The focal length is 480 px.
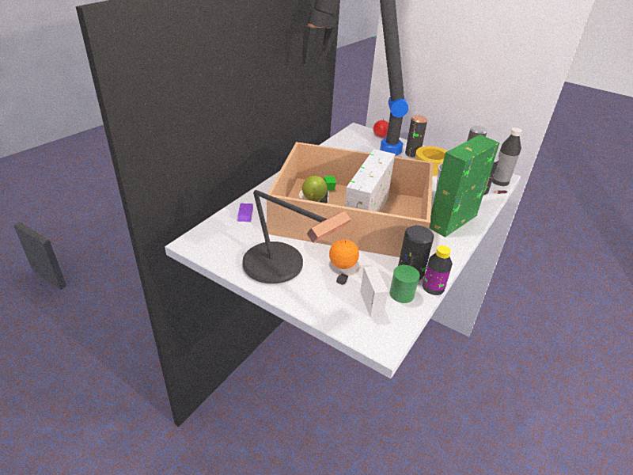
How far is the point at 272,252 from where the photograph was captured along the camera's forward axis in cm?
115.0

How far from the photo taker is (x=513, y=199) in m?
1.764

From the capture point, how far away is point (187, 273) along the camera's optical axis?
1.491 metres

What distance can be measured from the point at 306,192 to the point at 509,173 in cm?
65.5

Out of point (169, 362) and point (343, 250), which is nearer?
point (343, 250)

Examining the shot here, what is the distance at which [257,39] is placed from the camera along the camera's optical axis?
1.353 m

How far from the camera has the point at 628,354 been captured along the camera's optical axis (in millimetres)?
2184

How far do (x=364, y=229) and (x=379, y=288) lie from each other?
217 mm

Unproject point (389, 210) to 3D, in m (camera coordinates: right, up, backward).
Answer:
(0.208, 0.078, -1.371)

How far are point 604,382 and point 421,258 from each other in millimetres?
1488

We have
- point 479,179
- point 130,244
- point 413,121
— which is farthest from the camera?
point 130,244

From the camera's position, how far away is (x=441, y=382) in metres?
2.012

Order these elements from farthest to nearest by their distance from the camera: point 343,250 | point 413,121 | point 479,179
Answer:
point 413,121
point 479,179
point 343,250

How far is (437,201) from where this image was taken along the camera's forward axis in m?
1.257

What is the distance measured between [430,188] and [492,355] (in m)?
1.201

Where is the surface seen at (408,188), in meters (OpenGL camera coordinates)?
(0.272, 0.146, -1.420)

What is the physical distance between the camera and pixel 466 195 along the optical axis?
1247 millimetres

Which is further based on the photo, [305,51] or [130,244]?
[130,244]

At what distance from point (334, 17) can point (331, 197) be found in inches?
20.57

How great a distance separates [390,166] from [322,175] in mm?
236

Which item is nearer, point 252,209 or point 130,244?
point 252,209

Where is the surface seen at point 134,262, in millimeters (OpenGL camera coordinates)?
(-947, -129, -2501)

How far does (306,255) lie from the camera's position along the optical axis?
1.200 m
